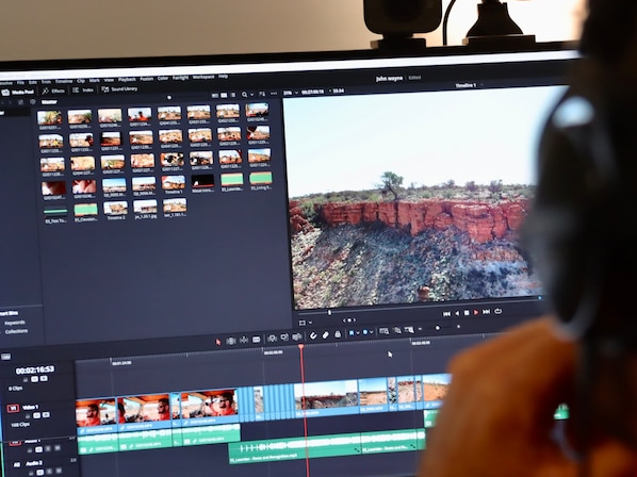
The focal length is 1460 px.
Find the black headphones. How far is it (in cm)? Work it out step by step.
Position in the image: (610, 215)
Endpoints: (591, 58), (627, 349)
Size in pixels = √((627 - 591)² + (349 - 58)²) = 293 px
Physical size ≈ 12.0 cm
Distance from the camera = focal length · physical size / size in pixels = 1460 · 12.0 / 293 = 59.8 cm
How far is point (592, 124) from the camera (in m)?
0.60
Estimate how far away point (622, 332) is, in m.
0.60
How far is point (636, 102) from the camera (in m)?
0.59
